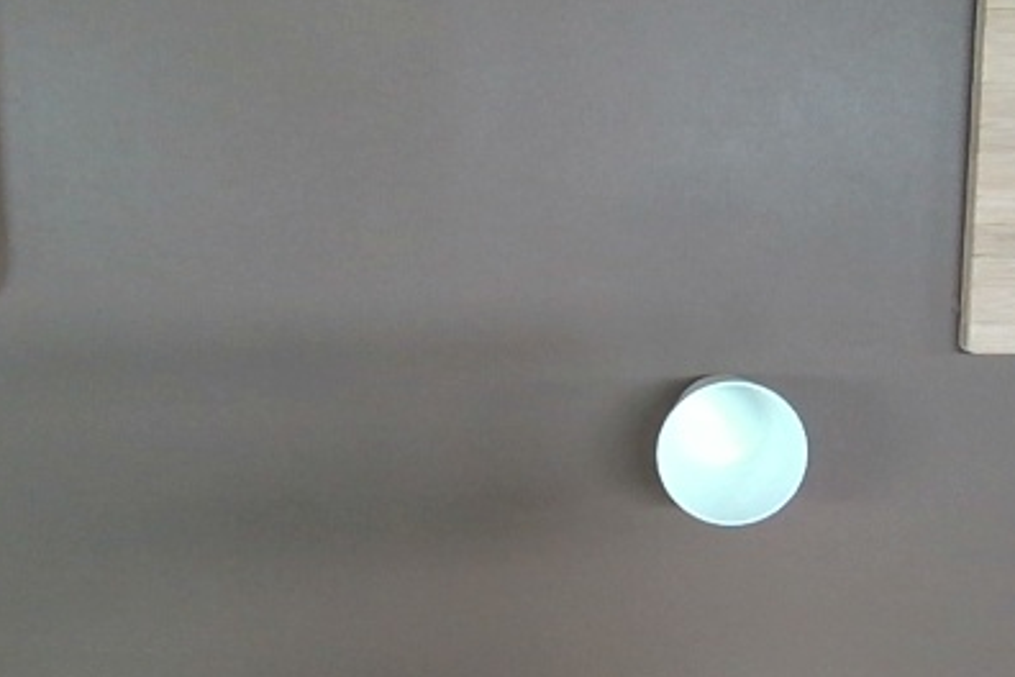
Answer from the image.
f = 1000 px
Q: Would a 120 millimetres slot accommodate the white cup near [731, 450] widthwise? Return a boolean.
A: True
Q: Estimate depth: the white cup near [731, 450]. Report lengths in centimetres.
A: 57.4 centimetres.
